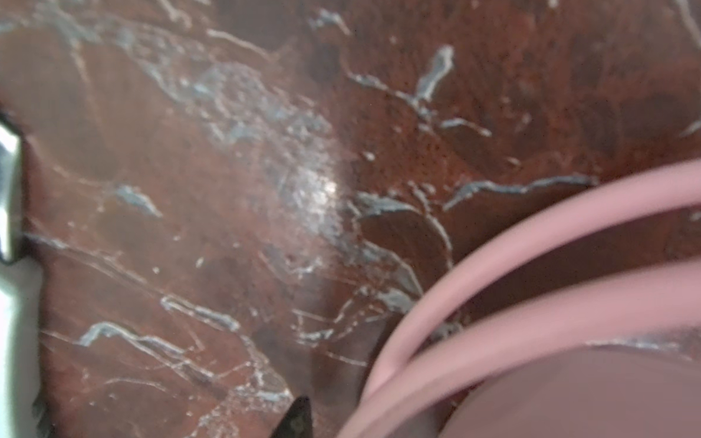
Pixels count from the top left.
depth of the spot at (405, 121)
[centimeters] 6.6cm
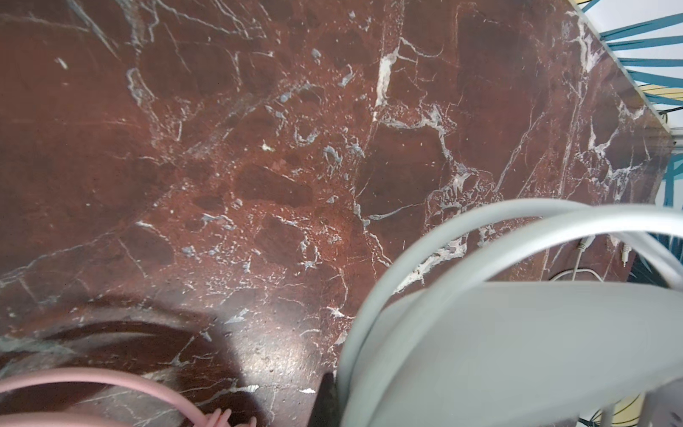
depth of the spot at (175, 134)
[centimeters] 16.6cm
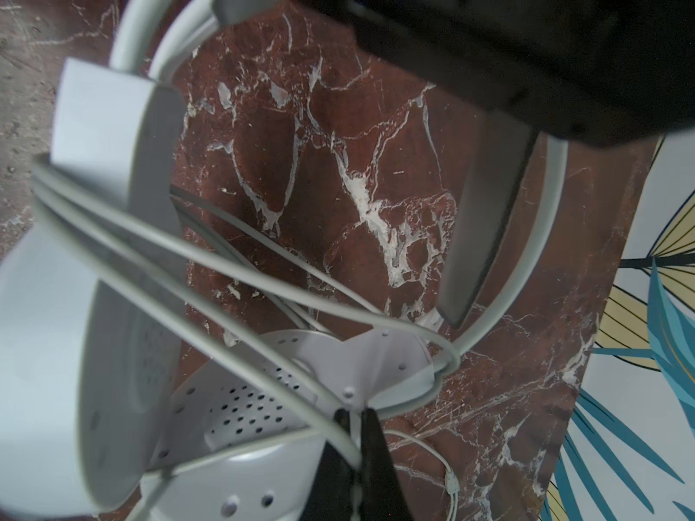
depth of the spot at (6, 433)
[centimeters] 6.7cm
